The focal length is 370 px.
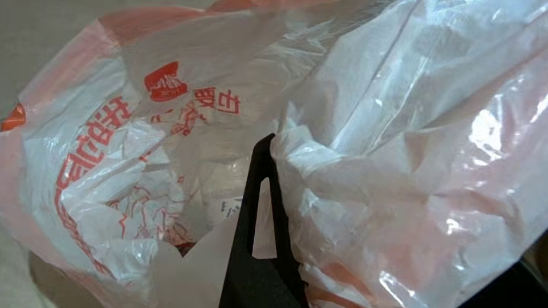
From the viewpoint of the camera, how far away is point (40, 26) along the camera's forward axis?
2.152 feet

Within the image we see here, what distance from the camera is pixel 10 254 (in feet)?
1.648

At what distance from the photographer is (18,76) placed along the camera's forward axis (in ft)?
1.989

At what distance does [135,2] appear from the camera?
74.3cm

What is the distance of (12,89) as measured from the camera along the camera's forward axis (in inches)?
23.36

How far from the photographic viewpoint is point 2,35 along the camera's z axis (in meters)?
0.627
